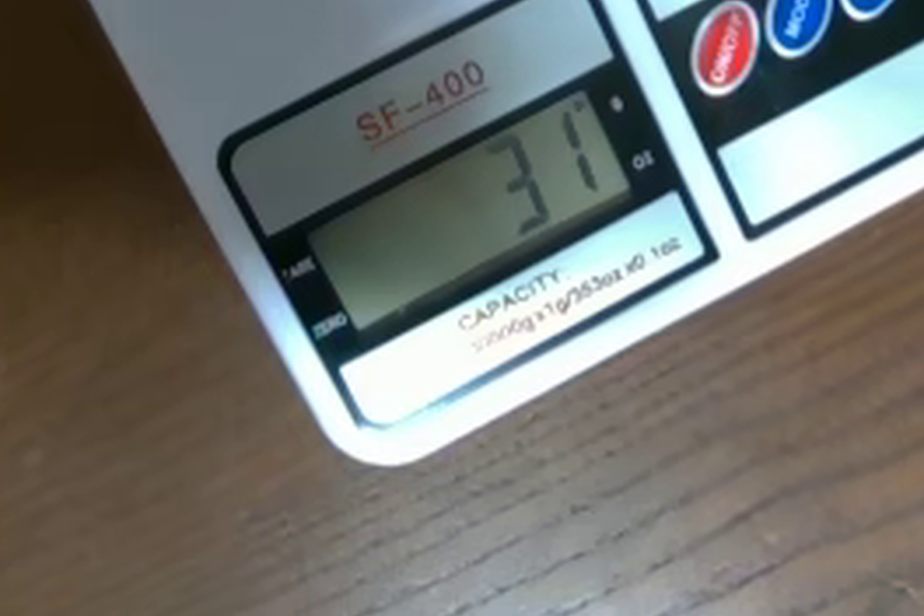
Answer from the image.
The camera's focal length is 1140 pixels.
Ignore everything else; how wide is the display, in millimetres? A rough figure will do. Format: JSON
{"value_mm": 19}

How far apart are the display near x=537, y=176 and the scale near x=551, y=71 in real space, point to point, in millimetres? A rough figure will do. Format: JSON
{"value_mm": 18}

